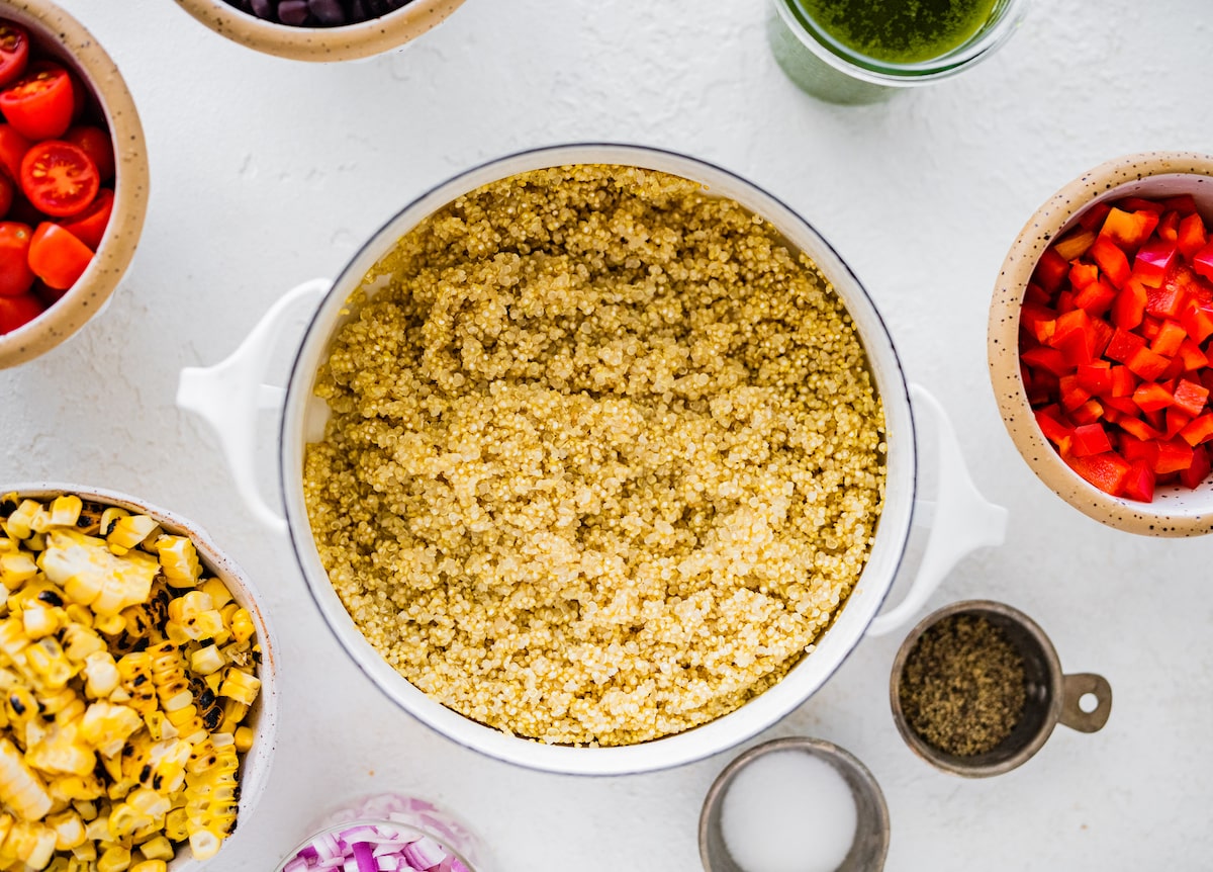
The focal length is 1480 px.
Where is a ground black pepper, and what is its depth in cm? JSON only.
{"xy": [963, 685], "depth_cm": 54.0}
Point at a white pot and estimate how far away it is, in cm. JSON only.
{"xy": [705, 739], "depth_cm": 49.2}
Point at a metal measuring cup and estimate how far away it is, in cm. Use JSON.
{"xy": [1037, 702], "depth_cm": 53.9}
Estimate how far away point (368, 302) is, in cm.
50.0
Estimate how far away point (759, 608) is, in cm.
49.4
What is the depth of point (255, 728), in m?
0.489
